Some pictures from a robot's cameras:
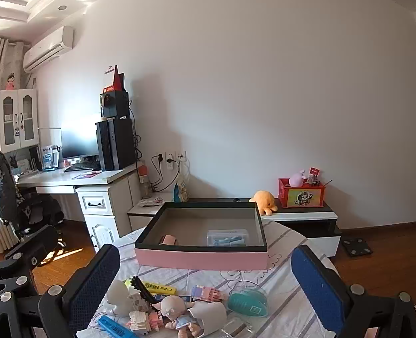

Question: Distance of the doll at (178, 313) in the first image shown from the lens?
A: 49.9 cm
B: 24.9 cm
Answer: B: 24.9 cm

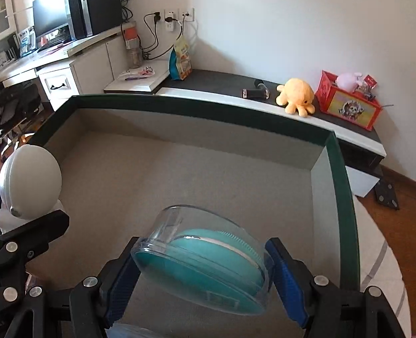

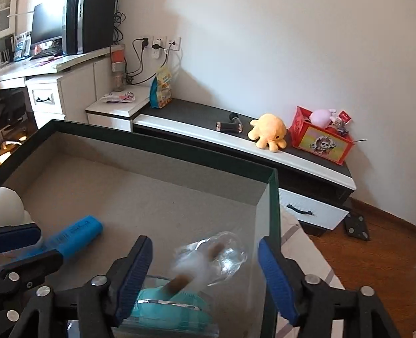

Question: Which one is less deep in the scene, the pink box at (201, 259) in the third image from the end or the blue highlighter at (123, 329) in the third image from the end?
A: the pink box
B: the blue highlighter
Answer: B: the blue highlighter

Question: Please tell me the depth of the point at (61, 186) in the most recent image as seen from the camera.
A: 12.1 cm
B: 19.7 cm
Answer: B: 19.7 cm

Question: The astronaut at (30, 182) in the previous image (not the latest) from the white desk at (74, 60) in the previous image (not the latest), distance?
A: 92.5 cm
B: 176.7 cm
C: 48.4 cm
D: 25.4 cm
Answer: A: 92.5 cm

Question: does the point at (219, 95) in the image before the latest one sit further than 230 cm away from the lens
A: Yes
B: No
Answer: B: No

